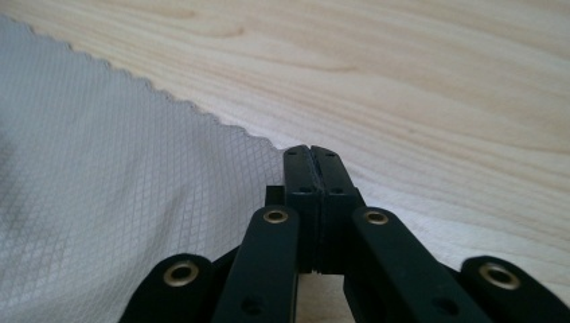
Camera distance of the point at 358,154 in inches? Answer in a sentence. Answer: It's about 5.0 inches away.
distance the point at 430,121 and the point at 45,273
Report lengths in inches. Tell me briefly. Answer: 6.2 inches or so.
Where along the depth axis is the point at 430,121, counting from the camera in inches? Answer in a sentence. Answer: Its depth is about 5.3 inches.
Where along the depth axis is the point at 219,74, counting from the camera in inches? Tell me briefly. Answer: Roughly 5.8 inches from the viewpoint.
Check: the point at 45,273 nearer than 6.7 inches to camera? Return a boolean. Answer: true
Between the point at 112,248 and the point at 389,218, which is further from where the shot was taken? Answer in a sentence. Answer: The point at 112,248 is farther.
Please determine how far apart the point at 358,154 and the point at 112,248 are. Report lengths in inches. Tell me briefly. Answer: Roughly 3.9 inches in a straight line.
